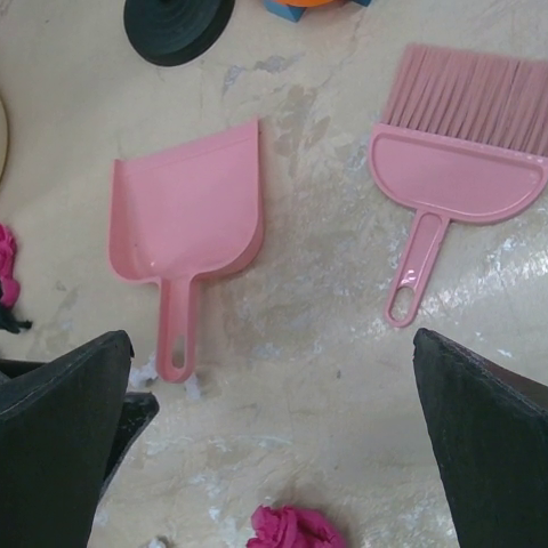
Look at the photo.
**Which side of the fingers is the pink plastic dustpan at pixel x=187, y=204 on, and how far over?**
left 6.9 centimetres

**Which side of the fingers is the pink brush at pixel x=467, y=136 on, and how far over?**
right 13.4 centimetres

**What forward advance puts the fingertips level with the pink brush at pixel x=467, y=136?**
21.8 centimetres

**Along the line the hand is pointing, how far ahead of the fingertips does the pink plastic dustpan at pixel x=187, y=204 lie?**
24.9 centimetres

